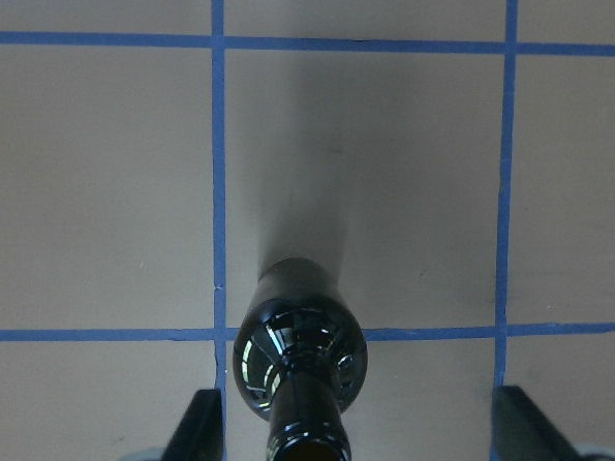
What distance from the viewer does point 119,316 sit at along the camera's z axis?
1.319ft

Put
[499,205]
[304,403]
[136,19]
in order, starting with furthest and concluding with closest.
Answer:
[499,205] → [136,19] → [304,403]

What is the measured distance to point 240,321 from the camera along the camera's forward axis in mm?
406

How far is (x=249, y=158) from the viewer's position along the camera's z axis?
39.3 cm

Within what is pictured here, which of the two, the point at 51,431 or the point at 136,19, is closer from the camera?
the point at 136,19

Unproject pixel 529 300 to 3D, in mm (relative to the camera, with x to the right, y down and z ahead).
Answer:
(194, 61, 413)

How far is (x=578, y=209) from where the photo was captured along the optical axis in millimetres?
407

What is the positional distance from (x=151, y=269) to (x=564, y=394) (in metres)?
0.378

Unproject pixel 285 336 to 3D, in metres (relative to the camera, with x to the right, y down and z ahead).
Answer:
(-0.011, 0.053, 0.240)

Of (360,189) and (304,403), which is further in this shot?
(360,189)

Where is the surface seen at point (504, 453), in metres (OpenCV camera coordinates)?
(0.058, 0.065, 0.139)

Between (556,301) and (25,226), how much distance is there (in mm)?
452

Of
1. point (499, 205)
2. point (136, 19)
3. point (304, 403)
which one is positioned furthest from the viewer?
point (499, 205)

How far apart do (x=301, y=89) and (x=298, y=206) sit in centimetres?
9.5

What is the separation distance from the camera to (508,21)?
390mm

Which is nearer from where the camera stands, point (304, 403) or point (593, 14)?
point (304, 403)

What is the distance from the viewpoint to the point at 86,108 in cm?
38.5

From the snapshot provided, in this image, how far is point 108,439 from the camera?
1.351 ft

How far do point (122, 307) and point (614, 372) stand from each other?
43.5cm

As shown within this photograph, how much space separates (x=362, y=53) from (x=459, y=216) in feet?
0.519

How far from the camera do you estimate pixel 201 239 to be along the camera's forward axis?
1.306ft

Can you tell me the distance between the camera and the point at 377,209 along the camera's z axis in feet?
1.315

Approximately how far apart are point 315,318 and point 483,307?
0.223 metres
